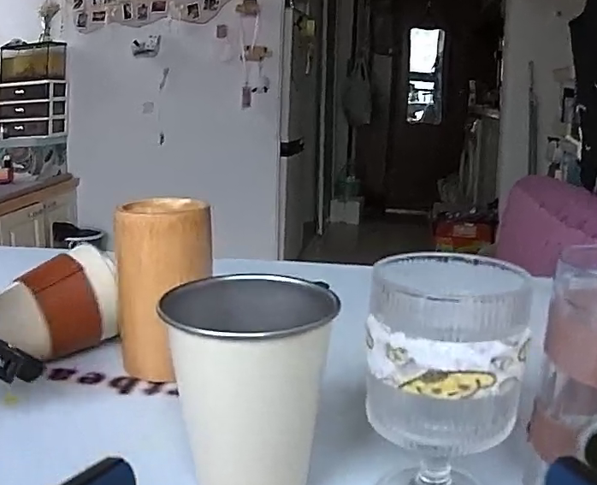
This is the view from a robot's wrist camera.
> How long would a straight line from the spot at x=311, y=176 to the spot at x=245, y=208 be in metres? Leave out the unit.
0.77
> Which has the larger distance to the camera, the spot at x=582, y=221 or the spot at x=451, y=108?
spot at x=451, y=108
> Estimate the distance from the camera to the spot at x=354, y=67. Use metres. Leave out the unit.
4.53
